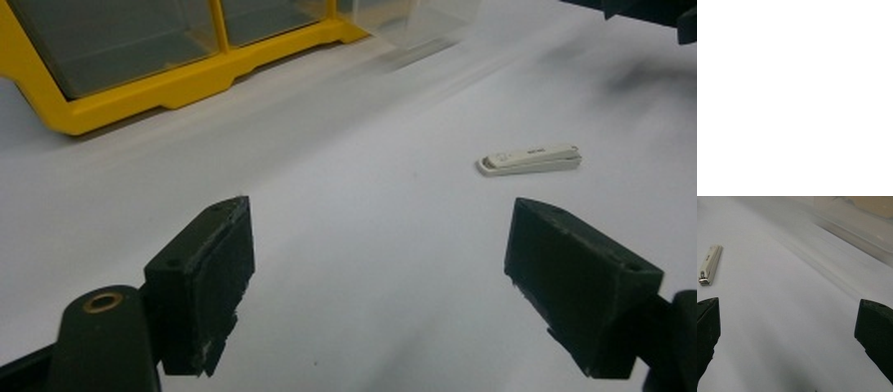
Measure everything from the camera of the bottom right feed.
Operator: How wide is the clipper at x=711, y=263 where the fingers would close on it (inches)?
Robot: Just about 0.7 in.
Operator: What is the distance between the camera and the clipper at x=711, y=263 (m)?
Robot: Roughly 0.219 m from the viewpoint.
